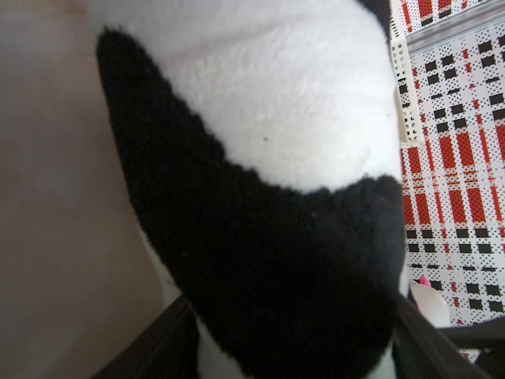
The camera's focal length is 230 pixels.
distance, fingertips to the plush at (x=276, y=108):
7.5 cm
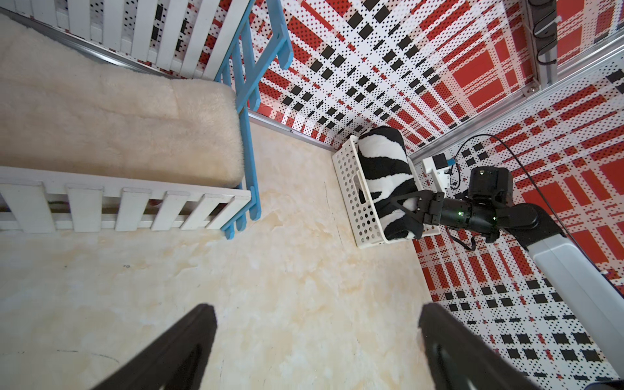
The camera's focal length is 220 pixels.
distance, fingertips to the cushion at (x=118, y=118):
27.2 cm
